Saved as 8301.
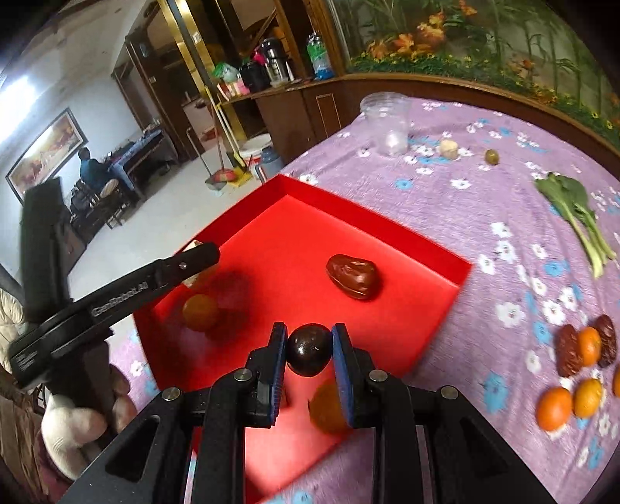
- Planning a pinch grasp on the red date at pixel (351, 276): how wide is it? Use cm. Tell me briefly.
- Somewhere near 2.9 centimetres.
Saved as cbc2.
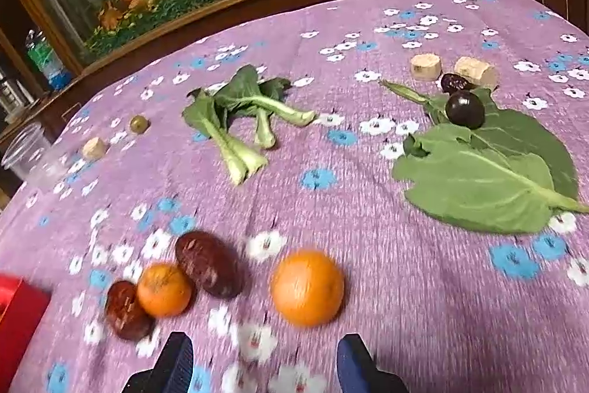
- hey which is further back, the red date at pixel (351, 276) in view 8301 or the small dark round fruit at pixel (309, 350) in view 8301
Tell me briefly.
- the red date
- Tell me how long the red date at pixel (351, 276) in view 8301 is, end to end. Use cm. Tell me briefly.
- About 4.7 centimetres, I think.
